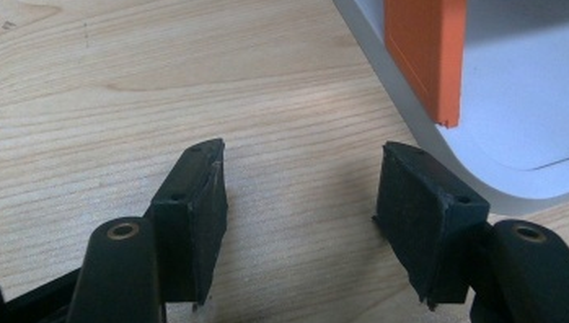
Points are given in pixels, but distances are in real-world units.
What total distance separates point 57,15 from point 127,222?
0.125 meters

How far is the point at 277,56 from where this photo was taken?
139 mm

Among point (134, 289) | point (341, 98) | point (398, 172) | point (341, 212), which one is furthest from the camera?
point (341, 98)

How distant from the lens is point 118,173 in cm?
11.1

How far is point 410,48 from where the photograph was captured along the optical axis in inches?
4.47

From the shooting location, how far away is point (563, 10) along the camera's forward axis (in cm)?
14.9

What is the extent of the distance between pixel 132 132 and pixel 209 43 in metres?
0.049

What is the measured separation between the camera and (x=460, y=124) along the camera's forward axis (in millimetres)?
113

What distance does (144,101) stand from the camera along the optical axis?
0.125 meters

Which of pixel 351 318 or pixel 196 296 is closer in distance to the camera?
pixel 196 296

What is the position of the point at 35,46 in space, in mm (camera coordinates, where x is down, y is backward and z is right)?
(-46, -135, -99)

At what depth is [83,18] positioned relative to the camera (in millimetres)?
144

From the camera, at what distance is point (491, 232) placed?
0.226ft

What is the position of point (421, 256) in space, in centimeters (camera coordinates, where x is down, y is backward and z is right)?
(2.1, -7.8, 2.9)

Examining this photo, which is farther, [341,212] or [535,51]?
[535,51]

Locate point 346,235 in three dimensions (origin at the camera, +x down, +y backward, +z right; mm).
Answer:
(22, -106, 18)

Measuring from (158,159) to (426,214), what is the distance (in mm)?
82

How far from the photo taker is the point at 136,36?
0.460ft

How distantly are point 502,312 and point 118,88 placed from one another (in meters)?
0.130

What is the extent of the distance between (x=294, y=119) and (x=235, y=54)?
0.038m

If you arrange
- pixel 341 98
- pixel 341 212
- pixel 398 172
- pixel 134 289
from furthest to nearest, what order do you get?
pixel 341 98
pixel 341 212
pixel 398 172
pixel 134 289

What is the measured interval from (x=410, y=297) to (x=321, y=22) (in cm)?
11.1

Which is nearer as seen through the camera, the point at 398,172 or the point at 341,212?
the point at 398,172
